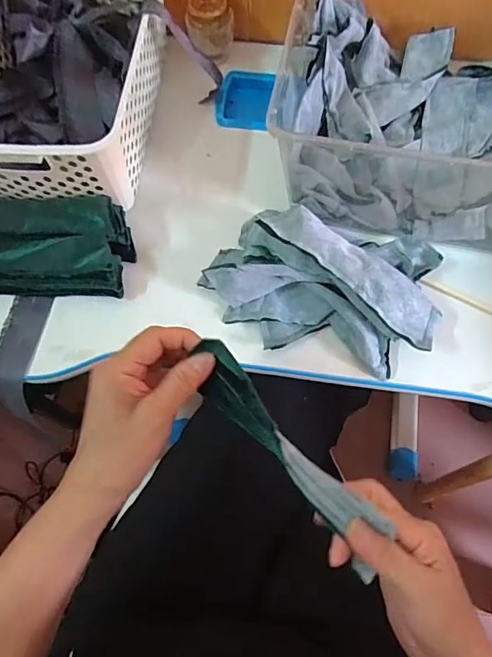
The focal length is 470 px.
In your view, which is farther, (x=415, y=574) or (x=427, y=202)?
(x=427, y=202)

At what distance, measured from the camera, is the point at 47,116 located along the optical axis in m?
0.563

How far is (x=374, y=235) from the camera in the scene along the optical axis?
1.624 ft

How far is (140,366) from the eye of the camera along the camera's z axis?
31.4 centimetres

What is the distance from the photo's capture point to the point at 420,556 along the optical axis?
0.291m

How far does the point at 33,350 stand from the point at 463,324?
429 mm

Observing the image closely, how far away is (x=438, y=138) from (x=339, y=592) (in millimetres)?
505

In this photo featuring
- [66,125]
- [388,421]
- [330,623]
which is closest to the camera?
[330,623]

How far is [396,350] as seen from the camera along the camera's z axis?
452 millimetres

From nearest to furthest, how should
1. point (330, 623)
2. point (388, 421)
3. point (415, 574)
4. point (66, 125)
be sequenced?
1. point (415, 574)
2. point (330, 623)
3. point (66, 125)
4. point (388, 421)

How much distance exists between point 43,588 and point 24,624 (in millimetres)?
21

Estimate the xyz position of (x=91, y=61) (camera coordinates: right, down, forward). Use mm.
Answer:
(-179, -309, 561)

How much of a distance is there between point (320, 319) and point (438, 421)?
71.7 cm

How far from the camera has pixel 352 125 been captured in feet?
1.667

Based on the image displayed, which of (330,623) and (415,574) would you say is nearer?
(415,574)

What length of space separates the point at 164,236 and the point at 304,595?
40.7cm

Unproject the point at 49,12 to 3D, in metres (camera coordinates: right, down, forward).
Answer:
(-0.229, -0.368, 0.568)

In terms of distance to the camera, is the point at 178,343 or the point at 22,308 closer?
the point at 178,343

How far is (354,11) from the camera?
56.6 cm

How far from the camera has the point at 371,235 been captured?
494 mm

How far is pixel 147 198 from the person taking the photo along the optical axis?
0.539 m

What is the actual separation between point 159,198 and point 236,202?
0.088 meters

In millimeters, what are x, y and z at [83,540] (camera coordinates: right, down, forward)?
(-104, 136, 301)
